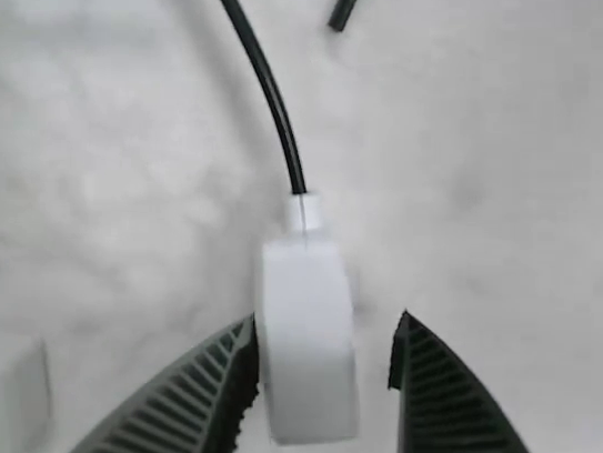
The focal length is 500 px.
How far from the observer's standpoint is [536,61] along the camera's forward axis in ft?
0.43

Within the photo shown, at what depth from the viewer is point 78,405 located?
0.528 ft

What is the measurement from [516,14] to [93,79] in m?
0.11

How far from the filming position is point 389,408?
6.17 inches

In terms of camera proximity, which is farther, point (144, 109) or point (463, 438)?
point (144, 109)

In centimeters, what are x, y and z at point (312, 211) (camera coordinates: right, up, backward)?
(0.3, 0.4, -12.6)

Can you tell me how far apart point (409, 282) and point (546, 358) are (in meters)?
0.05

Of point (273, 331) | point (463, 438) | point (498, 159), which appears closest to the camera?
point (463, 438)

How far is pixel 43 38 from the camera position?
5.33 inches

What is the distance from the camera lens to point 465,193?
0.14 metres

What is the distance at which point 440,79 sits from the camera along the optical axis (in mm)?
134

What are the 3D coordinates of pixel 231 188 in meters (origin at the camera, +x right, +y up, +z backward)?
(-0.020, 0.011, -0.143)

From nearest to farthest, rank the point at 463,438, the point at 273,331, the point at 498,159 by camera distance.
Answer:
the point at 463,438, the point at 273,331, the point at 498,159

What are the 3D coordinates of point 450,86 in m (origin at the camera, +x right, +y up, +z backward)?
(0.039, 0.037, -0.135)

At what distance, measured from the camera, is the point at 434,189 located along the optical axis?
141mm

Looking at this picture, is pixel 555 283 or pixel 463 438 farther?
pixel 555 283

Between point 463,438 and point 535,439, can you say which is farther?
point 535,439

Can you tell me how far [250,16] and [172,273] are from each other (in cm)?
7.5

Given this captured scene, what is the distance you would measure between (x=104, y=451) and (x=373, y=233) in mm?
89

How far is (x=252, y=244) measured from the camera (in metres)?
0.15

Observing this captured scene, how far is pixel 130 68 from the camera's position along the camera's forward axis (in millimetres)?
136

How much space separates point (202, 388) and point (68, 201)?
0.250 feet
